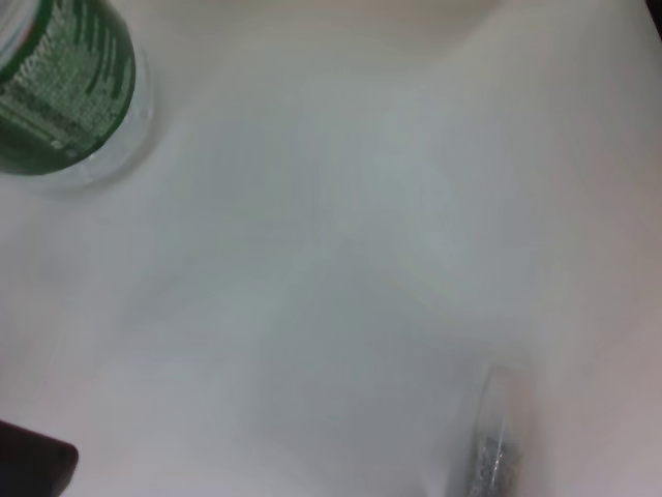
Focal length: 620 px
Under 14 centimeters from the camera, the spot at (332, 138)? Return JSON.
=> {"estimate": false}
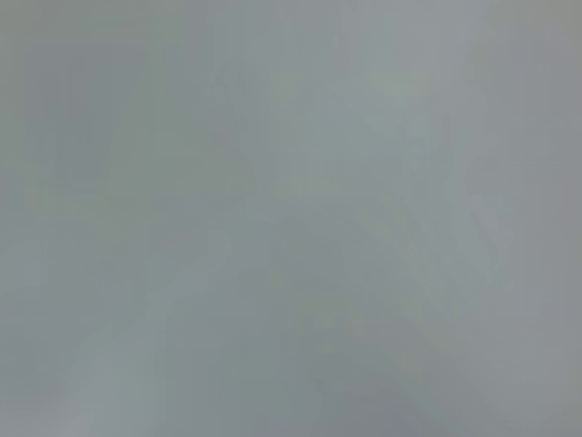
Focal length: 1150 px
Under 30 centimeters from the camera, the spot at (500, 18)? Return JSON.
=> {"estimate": true}
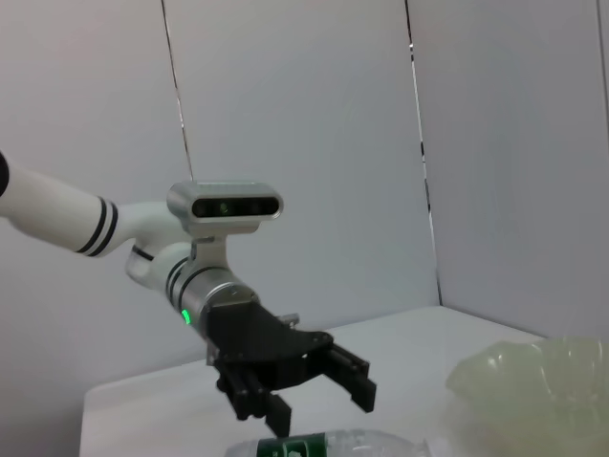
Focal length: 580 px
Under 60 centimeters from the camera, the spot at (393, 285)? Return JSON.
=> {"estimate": false}
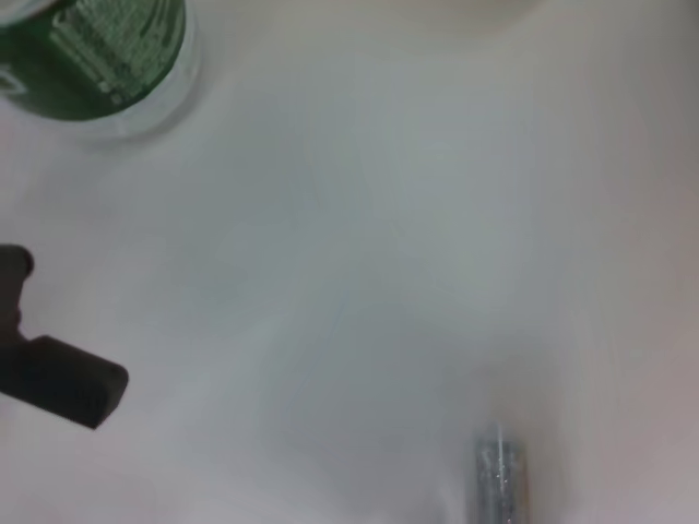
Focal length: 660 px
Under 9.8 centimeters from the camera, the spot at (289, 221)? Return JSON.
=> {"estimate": false}
